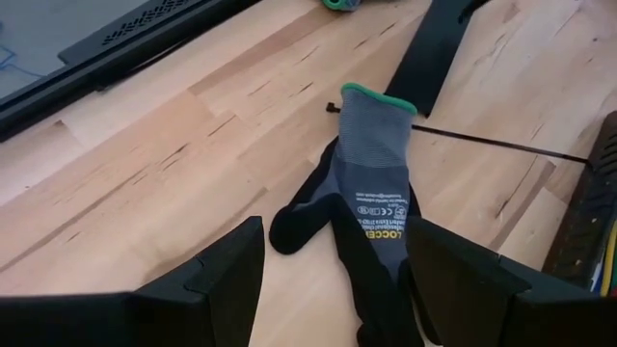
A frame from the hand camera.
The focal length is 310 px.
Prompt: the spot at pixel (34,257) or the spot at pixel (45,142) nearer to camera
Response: The closer one is the spot at pixel (34,257).

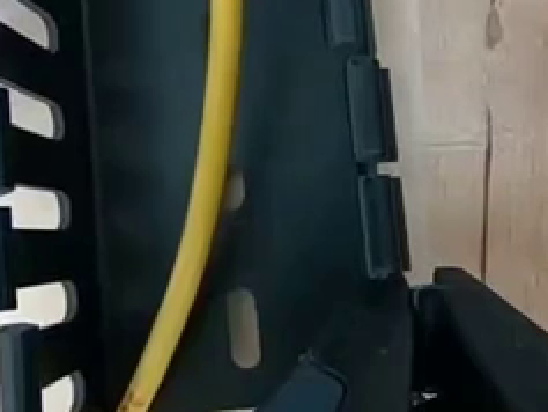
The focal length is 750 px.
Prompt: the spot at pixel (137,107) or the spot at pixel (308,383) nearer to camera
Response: The closer one is the spot at pixel (308,383).

